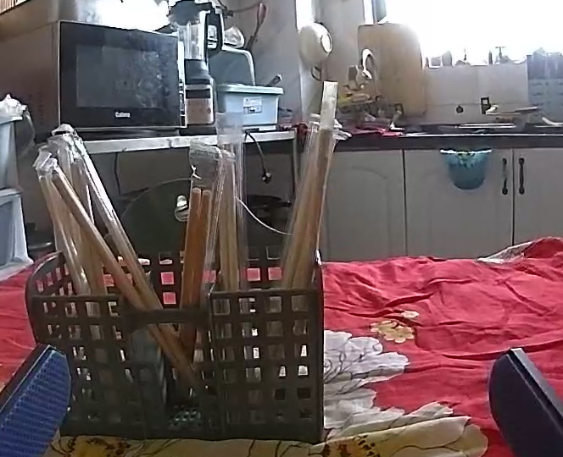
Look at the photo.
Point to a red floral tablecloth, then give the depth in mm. column 495, row 332, 420 millimetres
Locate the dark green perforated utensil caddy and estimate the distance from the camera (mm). column 183, row 357, 289 millimetres
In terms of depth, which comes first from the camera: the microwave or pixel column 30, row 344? Pixel column 30, row 344
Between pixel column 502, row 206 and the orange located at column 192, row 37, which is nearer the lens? Not found
